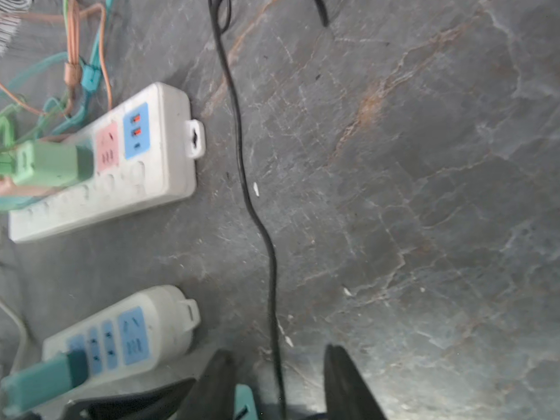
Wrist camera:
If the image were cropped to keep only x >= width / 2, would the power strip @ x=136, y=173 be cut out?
Yes
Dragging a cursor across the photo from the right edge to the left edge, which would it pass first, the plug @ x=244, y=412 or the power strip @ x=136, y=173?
The plug
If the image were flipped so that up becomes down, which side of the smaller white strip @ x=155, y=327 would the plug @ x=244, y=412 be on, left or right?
Right
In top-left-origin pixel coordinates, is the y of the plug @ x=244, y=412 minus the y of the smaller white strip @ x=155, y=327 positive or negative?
Positive
